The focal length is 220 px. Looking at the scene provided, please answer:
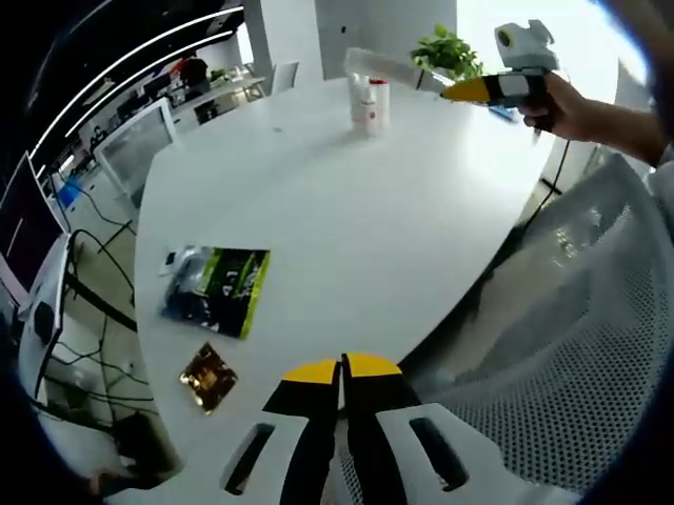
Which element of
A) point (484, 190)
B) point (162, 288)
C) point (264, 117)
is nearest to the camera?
point (162, 288)

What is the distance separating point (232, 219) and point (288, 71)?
1761 mm

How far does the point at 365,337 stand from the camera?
8.00 inches

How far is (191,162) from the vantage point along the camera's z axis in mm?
502

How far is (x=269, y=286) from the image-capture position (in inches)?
9.66

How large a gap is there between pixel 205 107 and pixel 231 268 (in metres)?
3.92

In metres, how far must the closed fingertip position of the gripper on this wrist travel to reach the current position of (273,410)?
0.07

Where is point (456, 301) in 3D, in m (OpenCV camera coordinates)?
(0.124, 0.053, 0.214)

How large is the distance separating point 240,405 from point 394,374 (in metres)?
0.18

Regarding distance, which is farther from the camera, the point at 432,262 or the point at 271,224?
the point at 271,224

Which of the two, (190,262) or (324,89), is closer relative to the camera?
(190,262)

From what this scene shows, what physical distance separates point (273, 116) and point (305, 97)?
23.6 cm

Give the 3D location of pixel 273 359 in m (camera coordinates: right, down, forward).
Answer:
(-0.067, 0.105, 0.196)

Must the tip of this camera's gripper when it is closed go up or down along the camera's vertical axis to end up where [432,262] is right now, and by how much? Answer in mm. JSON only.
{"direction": "up", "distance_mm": 39}

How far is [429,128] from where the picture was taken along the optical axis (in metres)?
0.47

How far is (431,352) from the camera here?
18.6 centimetres

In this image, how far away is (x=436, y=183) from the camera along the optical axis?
0.33 m

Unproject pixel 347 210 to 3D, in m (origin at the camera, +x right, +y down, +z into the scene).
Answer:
(0.008, -0.057, 0.306)

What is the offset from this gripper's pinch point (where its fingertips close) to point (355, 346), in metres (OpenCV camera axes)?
(0.016, 0.039, 0.075)

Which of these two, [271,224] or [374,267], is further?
[271,224]

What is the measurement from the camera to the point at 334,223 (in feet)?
0.96

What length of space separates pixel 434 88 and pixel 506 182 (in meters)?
0.28

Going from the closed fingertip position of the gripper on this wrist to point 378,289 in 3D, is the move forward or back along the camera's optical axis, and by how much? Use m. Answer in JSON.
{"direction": "forward", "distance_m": 0.108}

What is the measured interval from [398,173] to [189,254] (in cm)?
36.3

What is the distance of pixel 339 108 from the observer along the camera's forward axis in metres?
0.60

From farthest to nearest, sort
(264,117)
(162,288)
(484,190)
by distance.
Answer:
(264,117) > (484,190) > (162,288)

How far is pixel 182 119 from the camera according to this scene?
1471 mm
